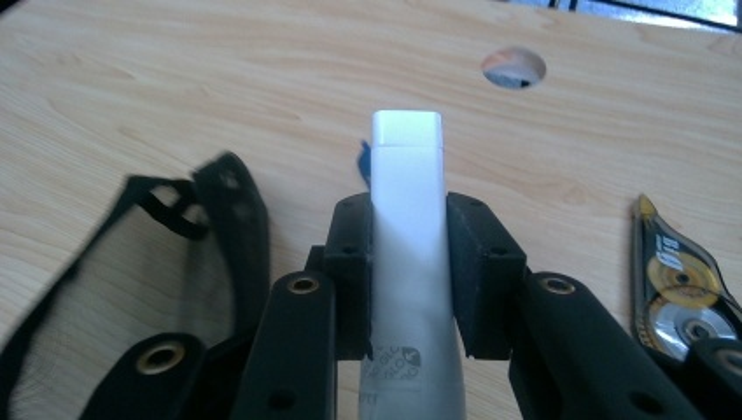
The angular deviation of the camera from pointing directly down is 31 degrees.
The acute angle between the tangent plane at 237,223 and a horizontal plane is 57 degrees.
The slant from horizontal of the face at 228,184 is 33 degrees.
